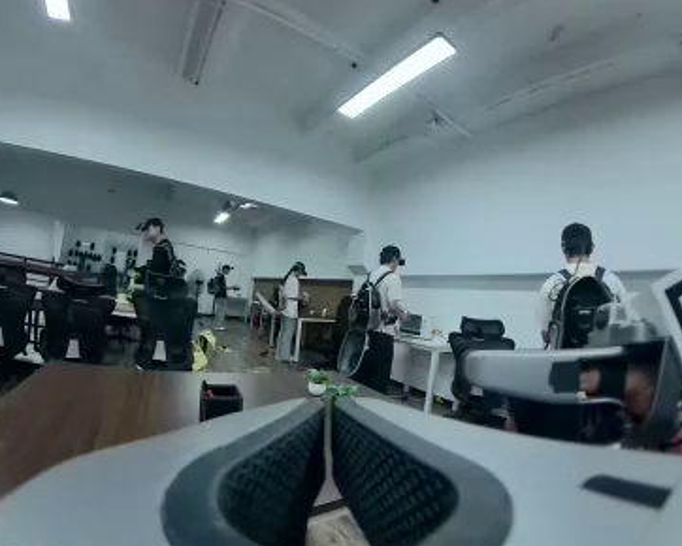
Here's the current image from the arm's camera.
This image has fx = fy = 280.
1. In terms of depth, which comes first from the camera: the point at 211,354 or the point at 321,245?
the point at 211,354
2. Would you say the point at 373,46 is behind the point at 324,296, depth-wise, from the camera's view? Yes or no?
no
3. How far is the point at 232,336 from where the picture was taken?
5.35 m
4. distance from camera to the point at 498,236?
2.67 m
5. So how far away from us is the point at 328,304 in this picture?
4.81 m
6. What distance separates the point at 211,354 from the point at 321,245?
2.58 m
